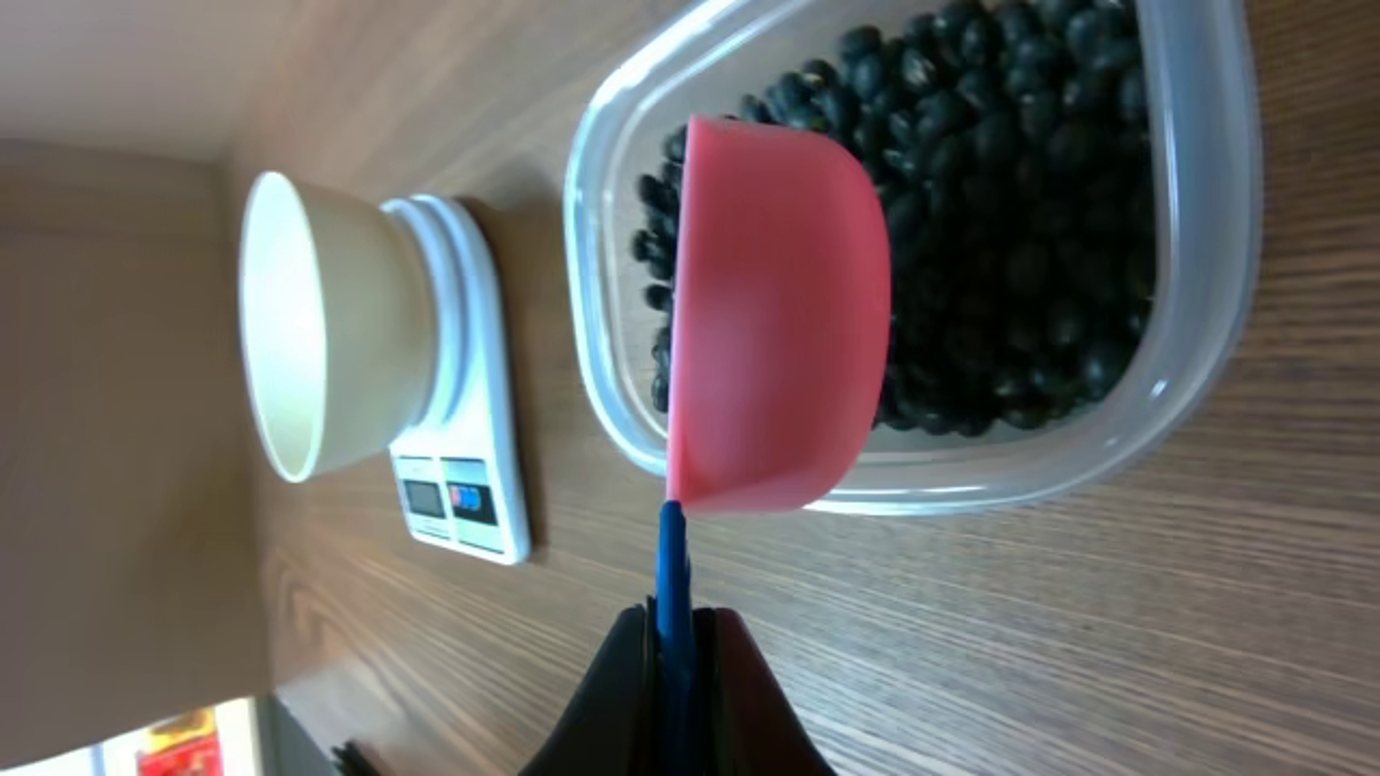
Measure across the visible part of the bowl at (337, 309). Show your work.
Real span ≈ 14.0 cm
Opposite edges: (338, 192), (338, 466)
Span in the image = 466 − 192 = 274 px
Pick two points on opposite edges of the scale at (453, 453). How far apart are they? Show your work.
Real span ≈ 21.2 cm
Opposite edges: (423, 197), (466, 553)
Span in the image = √((466 − 423)² + (553 − 197)²) = 359 px
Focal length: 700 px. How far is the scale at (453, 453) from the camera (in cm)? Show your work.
Depth = focal length × real span / span in the image = 700 × 21.2 / 359 = 41.3 cm
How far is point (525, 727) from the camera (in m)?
0.427
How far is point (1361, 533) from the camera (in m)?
0.141
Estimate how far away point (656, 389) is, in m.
0.209
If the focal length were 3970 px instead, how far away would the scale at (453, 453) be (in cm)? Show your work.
Depth = focal length × real span / span in the image = 3970 × 21.2 / 359 = 234.4 cm
